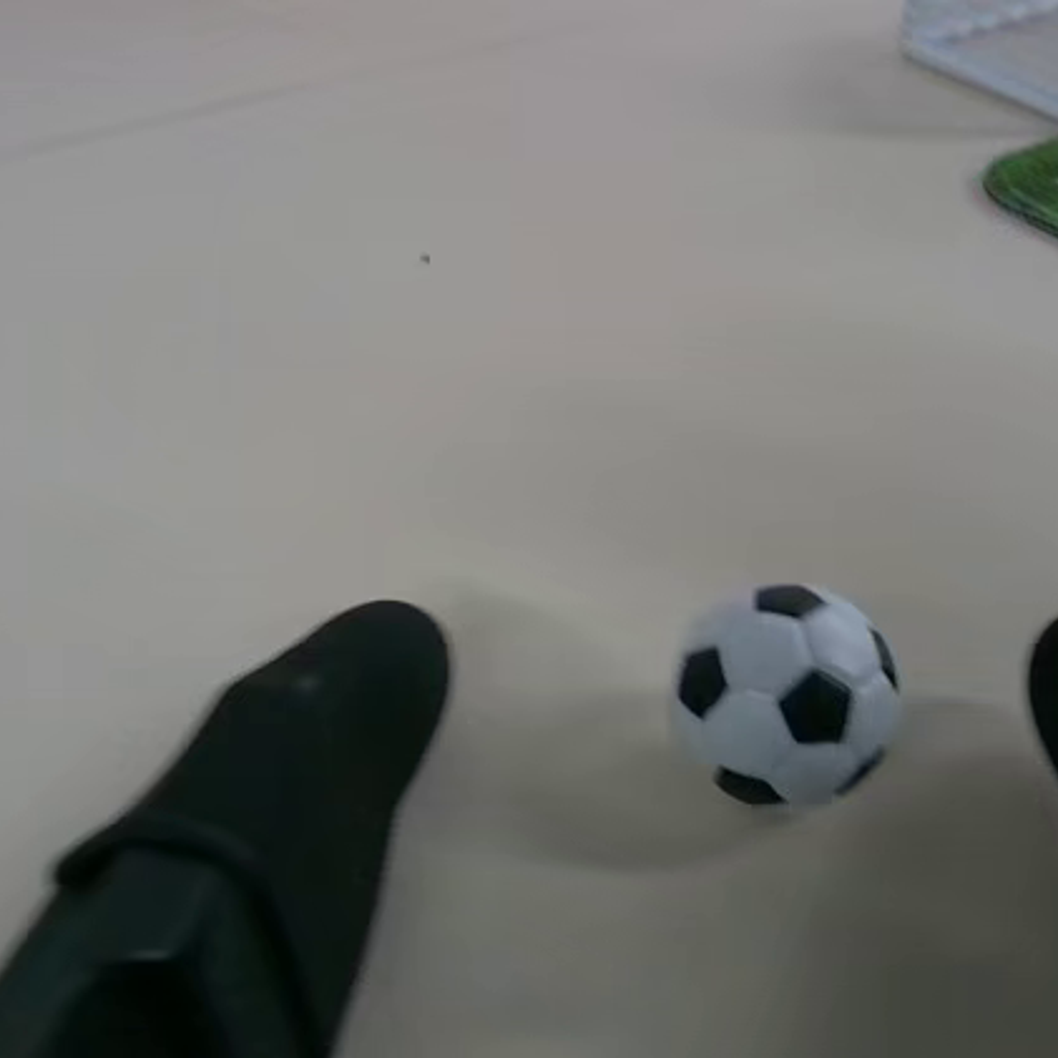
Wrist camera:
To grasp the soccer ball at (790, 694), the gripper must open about 2.0 cm.
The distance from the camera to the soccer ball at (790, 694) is 9.0 cm.
